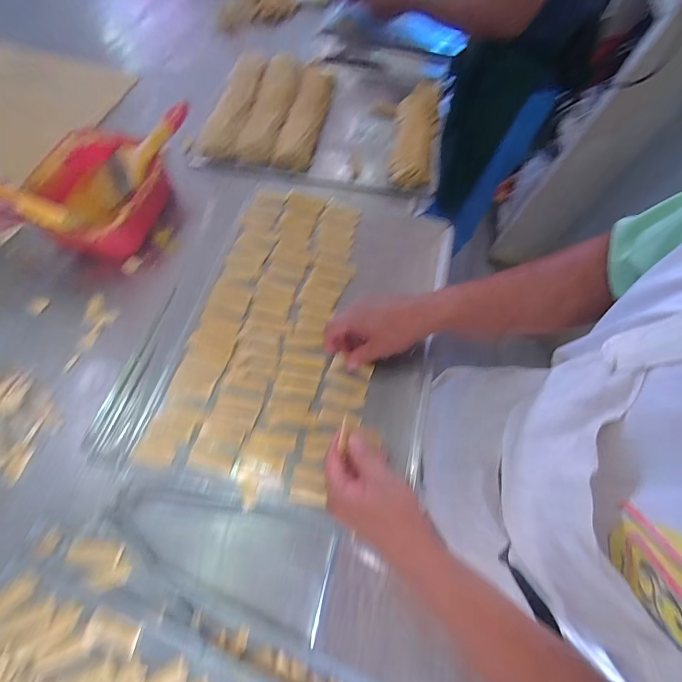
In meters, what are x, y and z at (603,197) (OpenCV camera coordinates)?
(0.965, -0.530, 1.240)

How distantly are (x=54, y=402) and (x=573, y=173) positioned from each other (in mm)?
1517

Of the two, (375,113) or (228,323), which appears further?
(375,113)

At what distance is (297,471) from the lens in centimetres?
38.2

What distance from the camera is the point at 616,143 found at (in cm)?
105.8

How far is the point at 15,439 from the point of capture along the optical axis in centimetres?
42.1

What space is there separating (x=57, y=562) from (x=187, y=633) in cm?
16.1

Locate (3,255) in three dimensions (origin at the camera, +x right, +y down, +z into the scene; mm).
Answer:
(-524, -133, 524)

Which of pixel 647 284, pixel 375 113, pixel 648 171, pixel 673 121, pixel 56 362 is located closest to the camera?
pixel 56 362

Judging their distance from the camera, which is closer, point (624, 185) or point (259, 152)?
point (259, 152)

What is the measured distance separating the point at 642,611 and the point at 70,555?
497 mm

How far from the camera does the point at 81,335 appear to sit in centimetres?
47.6

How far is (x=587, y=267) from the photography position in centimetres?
149.8

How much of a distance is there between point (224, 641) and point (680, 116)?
1.56m

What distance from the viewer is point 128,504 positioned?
37.9 centimetres

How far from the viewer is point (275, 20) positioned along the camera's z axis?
0.84 m

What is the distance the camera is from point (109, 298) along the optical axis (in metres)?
0.50

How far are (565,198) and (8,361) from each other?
62.65 inches

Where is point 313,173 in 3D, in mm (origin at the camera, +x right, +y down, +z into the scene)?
(-50, -305, 613)

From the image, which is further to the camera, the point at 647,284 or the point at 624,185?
the point at 647,284

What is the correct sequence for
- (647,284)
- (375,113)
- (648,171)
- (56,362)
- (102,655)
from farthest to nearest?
(647,284), (648,171), (375,113), (56,362), (102,655)

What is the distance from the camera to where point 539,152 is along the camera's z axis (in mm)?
1097

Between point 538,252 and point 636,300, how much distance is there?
64.5 centimetres
